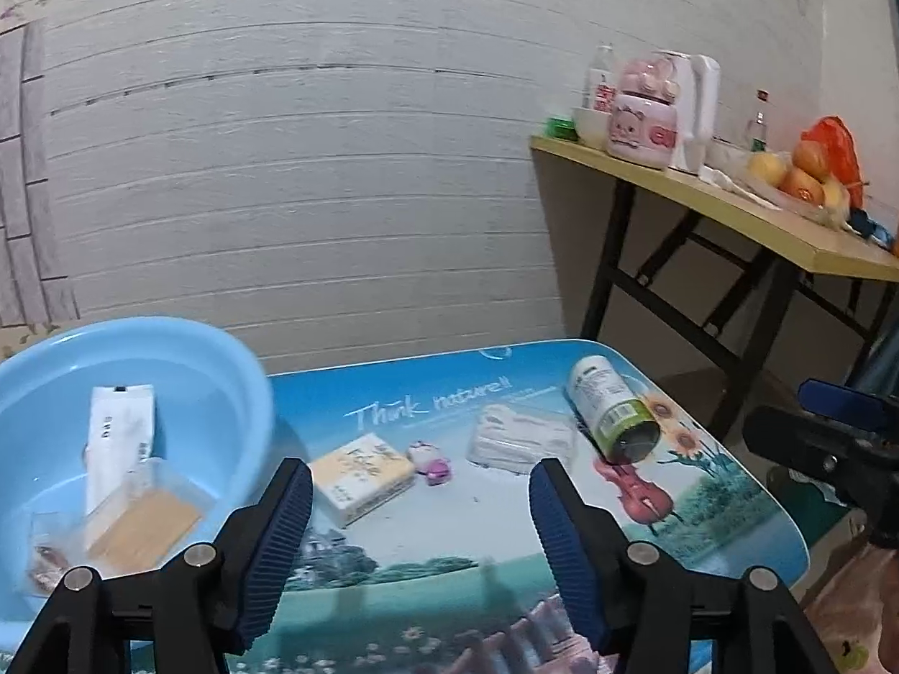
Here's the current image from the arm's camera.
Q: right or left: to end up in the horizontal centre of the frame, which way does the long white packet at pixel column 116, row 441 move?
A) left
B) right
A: B
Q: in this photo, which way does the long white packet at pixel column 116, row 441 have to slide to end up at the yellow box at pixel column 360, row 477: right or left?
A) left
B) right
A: B
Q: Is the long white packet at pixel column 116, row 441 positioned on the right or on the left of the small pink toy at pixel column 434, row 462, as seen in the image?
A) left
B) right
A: A
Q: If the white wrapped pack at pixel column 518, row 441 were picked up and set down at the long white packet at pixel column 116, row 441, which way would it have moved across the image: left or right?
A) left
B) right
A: A
